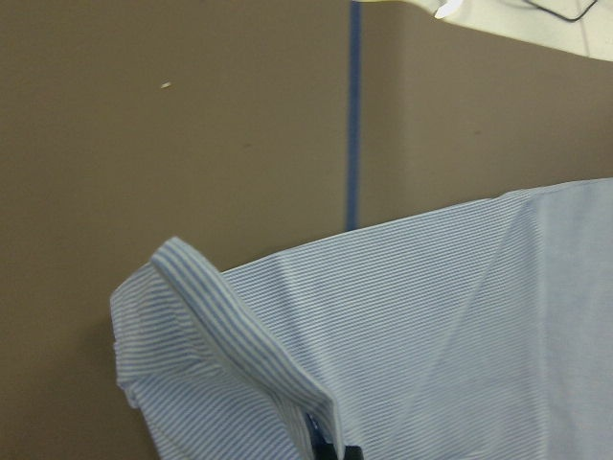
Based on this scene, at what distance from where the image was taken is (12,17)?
29.9 cm

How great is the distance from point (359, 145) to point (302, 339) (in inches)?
6.04

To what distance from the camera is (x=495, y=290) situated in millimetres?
339

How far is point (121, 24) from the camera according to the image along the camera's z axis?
1.044 ft

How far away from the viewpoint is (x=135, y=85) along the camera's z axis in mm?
308

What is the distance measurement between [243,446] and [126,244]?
140 millimetres

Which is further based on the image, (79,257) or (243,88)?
(243,88)

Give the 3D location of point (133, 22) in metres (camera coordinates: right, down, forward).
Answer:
(-0.125, -0.152, 0.321)

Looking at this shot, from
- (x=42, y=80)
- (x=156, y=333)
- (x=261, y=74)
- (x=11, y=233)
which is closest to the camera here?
(x=156, y=333)

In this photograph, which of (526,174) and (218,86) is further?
(526,174)

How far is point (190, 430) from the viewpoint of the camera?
219 mm

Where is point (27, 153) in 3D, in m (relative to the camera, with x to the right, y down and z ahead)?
(-0.174, -0.049, 0.277)

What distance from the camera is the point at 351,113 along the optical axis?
350mm

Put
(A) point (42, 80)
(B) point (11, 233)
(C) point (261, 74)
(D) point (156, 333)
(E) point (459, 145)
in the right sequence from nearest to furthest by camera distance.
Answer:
(D) point (156, 333) < (B) point (11, 233) < (A) point (42, 80) < (C) point (261, 74) < (E) point (459, 145)

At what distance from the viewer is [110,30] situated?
0.32 meters

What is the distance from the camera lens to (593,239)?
380 millimetres

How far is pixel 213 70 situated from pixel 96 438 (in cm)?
25.2

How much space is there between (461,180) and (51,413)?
1.054 feet

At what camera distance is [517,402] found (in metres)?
0.32

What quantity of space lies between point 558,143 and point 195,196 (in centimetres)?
32.2

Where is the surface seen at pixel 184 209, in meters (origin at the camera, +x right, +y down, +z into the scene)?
(-0.081, -0.015, 0.294)

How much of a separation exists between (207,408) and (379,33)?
1.058 feet

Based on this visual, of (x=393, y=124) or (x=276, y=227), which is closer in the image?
(x=276, y=227)
